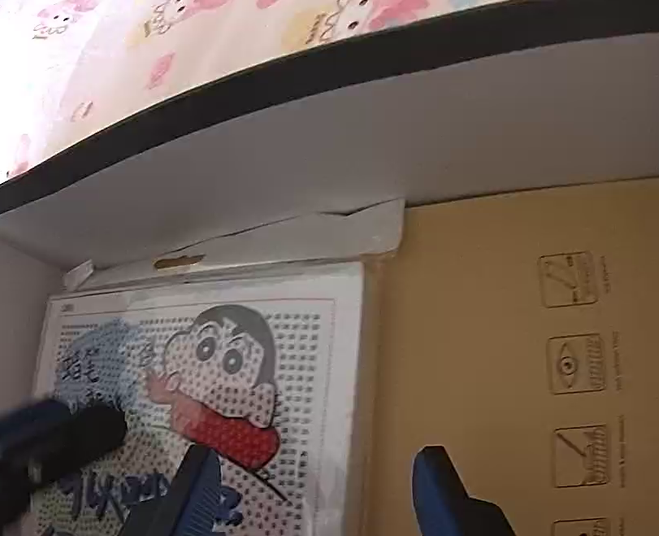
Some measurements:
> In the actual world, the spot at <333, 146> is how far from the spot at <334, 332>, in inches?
About 2.3 in
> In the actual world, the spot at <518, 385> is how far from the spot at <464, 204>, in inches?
About 2.5 in
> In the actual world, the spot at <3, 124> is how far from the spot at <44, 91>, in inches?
About 2.4 in
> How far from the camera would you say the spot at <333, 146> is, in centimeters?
About 13.8 cm
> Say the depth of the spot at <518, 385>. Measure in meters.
About 0.138 m
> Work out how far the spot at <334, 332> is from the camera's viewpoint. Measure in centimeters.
About 15.8 cm
